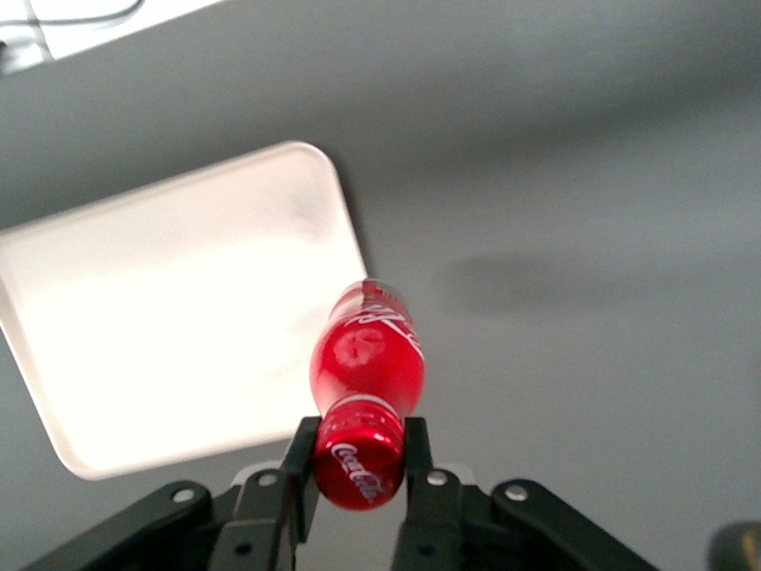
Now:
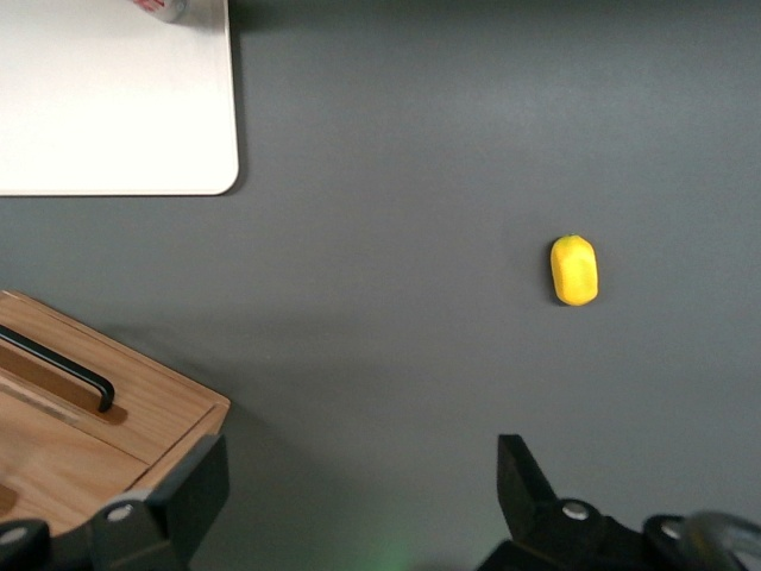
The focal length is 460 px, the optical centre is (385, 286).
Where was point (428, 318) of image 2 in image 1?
[675, 492]
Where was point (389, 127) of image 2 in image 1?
[577, 284]
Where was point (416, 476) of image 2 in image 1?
out of view
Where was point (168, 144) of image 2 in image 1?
[303, 369]
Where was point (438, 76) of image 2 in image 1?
[627, 208]
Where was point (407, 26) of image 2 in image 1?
[574, 159]
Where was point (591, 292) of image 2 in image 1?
out of view
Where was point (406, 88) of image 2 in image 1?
[588, 232]
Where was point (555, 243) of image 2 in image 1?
out of view
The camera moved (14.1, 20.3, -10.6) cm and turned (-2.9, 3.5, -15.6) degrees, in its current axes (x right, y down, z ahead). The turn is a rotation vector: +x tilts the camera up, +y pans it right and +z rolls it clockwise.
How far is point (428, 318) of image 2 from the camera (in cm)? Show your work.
In image 1: (675, 492)
Lens distortion: small
With the camera's turn undone = (675, 492) rotated by (2.9, -3.5, 15.6) degrees = (573, 521)
Parallax in y = 521 - 318 = 203 px
Pixels from centre = 521 - 286 = 235 px
Depth = (focal length · move down - pixels from centre · move ahead) / parallax = (460 · 20.3 - 235 · (-10.6)) / 203 = (9338 - (-2491)) / 203 = 11829 / 203 = 58.3 cm
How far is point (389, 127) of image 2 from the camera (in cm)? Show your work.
In image 1: (577, 284)
Lens distortion: small
With the camera's turn undone = (577, 284) rotated by (2.9, -3.5, 15.6) degrees = (542, 308)
Parallax in y = 308 - 127 = 181 px
Pixels from centre = 308 - 286 = 22 px
Depth = (focal length · move down - pixels from centre · move ahead) / parallax = (460 · 20.3 - 22 · (-10.6)) / 181 = (9338 - (-233.2)) / 181 = 9571.2 / 181 = 52.9 cm
